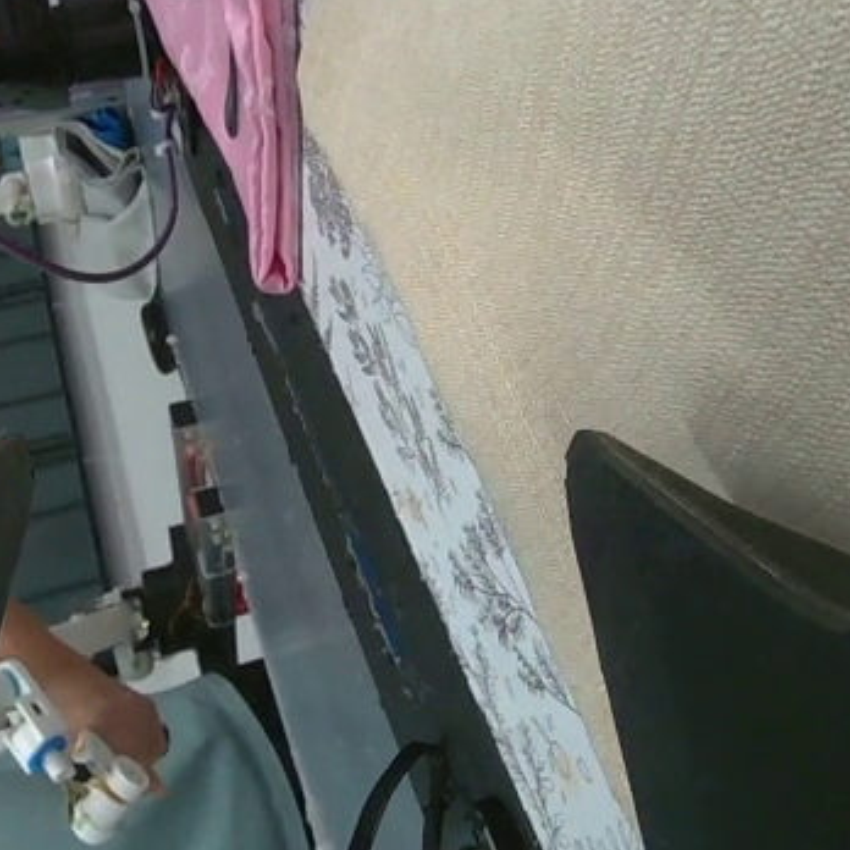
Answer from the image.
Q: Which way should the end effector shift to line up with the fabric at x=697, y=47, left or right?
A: right
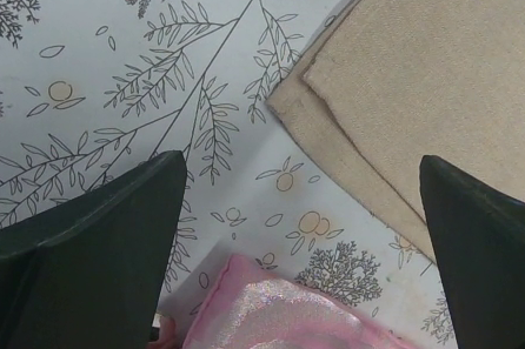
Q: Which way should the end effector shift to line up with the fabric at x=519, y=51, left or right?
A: right
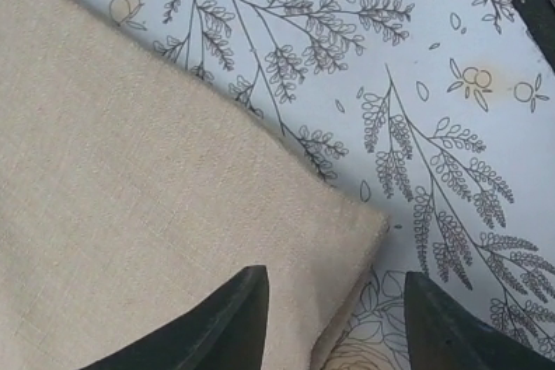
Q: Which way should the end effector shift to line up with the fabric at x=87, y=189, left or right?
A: left
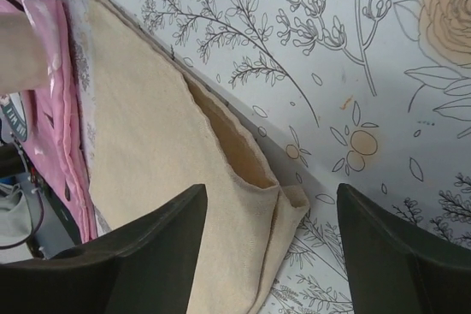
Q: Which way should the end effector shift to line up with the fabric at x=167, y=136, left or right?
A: left
